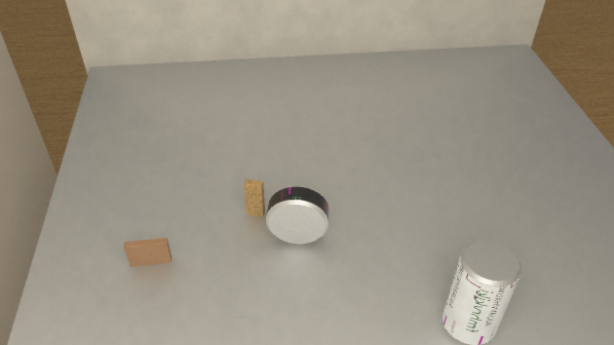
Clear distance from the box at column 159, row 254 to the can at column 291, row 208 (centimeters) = 13
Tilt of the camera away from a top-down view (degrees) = 49
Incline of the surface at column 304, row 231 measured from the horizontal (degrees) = 90
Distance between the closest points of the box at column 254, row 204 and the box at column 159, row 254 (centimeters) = 13
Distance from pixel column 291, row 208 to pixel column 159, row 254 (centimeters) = 19
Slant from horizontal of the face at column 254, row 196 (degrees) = 90
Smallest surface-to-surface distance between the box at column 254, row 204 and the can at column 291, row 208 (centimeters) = 2
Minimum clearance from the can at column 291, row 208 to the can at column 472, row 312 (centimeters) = 18
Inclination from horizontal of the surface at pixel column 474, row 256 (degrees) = 0
